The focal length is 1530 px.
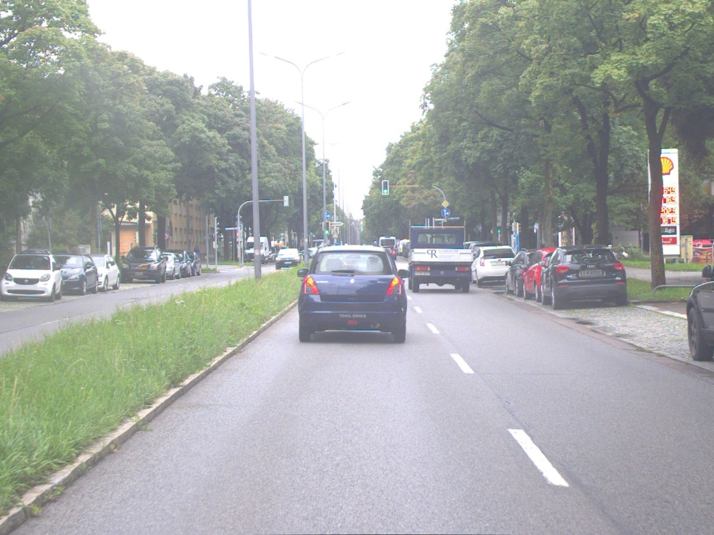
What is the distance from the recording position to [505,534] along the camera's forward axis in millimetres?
8105

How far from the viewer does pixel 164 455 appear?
435 inches

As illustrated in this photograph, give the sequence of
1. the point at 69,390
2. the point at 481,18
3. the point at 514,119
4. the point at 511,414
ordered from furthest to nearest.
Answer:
1. the point at 514,119
2. the point at 481,18
3. the point at 511,414
4. the point at 69,390

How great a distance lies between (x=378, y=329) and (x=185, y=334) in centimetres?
650

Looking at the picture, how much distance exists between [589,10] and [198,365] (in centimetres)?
2294

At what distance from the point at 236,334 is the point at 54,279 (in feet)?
96.3

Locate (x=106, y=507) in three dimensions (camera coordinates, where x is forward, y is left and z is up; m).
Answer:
(8.78, 1.43, -1.37)

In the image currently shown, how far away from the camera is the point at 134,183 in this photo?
7578 centimetres

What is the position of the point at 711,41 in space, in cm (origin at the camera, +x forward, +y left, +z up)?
(3442, -801, 508)

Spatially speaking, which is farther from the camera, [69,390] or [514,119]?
[514,119]

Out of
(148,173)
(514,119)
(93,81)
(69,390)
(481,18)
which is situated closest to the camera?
(69,390)

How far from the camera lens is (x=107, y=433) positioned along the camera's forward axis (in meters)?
10.8

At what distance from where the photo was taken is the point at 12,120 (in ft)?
162

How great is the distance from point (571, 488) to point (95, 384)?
410 centimetres

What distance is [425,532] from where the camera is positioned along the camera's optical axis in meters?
8.11

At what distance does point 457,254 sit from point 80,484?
39.9m

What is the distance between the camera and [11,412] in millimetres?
9309

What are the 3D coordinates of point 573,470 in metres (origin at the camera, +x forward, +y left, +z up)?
(10.57, -1.50, -1.40)

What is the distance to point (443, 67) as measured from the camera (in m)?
71.4

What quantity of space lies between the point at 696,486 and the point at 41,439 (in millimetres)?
4163

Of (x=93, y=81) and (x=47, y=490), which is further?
(x=93, y=81)

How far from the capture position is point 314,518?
8557mm

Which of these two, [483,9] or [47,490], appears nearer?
[47,490]
